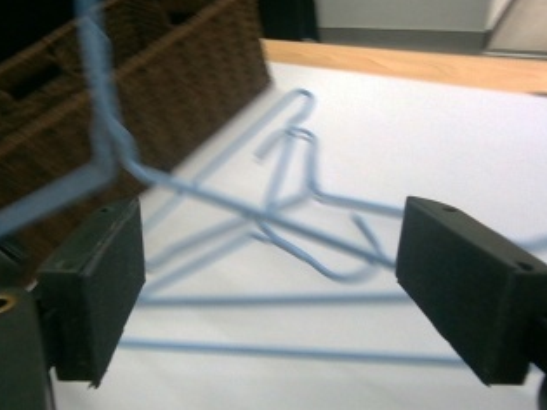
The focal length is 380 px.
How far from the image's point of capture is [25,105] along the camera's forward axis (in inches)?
18.90

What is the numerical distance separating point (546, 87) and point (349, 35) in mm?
1488

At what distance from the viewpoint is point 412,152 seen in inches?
13.84

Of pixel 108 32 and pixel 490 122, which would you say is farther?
pixel 108 32

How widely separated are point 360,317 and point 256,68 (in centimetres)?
31.3

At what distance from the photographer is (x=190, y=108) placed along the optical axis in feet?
1.287

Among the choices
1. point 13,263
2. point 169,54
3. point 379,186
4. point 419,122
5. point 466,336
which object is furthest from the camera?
point 419,122

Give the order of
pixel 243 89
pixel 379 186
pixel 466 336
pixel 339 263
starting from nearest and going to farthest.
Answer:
pixel 466 336 → pixel 339 263 → pixel 379 186 → pixel 243 89

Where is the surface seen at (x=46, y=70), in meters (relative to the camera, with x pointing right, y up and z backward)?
(-0.316, 0.188, -0.494)

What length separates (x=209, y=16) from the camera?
0.372 metres

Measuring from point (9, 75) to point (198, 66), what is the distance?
276 mm

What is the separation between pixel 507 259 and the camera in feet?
0.237

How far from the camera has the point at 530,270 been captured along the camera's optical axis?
0.230ft

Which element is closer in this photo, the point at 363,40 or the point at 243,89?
the point at 243,89

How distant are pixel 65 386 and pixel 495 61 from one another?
0.534m

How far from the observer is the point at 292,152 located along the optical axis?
38.5 cm

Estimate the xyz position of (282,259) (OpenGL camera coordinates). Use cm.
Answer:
(0.6, -4.3, -29.8)

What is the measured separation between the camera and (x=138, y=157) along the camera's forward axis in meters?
0.365

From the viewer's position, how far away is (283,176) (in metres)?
0.364

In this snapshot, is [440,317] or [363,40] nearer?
[440,317]

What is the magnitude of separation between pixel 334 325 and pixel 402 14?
1690 millimetres

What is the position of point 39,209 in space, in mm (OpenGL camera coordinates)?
(-202, -4, -306)

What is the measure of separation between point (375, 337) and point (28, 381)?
9.00 inches
